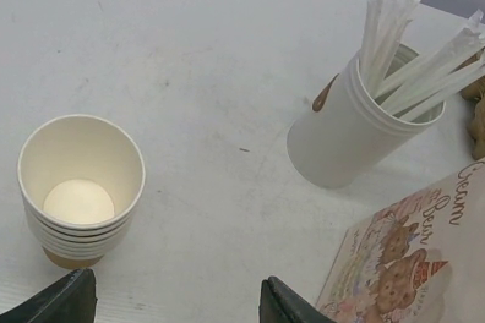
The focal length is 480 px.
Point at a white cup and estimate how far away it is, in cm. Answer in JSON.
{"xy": [337, 142], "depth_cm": 52.7}
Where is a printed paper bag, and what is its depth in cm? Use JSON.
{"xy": [437, 278], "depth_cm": 35.3}
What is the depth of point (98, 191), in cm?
40.3
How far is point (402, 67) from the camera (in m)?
0.509
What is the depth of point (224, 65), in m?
0.622
